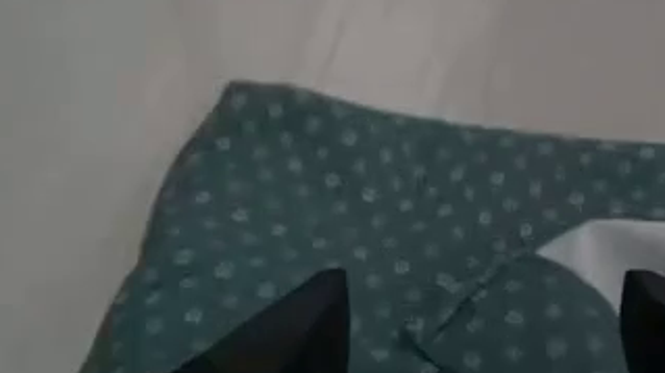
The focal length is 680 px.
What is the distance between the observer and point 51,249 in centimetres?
18.2

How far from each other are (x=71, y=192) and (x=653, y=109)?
0.175 m

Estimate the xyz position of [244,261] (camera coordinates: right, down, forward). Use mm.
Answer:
(-21, 18, 169)

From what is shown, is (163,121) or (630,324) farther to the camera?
(163,121)

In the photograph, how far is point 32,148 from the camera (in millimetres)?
197

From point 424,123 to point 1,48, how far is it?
129mm

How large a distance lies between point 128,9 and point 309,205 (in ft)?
0.312

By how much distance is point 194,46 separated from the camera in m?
0.217

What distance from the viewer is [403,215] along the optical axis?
179 mm

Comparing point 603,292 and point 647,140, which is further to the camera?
point 647,140

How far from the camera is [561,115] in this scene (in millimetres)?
205

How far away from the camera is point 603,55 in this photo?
0.708ft

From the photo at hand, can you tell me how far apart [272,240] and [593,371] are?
83mm

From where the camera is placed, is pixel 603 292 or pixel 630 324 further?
pixel 603 292

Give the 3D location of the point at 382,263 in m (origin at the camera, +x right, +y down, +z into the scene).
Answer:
(0.013, 0.019, 0.170)

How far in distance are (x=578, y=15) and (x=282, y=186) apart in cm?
12.2

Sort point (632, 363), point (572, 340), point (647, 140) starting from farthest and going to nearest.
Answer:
point (647, 140)
point (572, 340)
point (632, 363)

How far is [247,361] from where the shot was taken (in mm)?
74

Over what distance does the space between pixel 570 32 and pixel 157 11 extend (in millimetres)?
136

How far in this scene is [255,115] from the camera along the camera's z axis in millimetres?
194

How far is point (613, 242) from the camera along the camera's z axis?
14.9cm

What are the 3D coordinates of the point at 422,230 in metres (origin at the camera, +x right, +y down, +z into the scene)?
(0.024, 0.011, 0.176)

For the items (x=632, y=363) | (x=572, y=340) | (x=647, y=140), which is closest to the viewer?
(x=632, y=363)
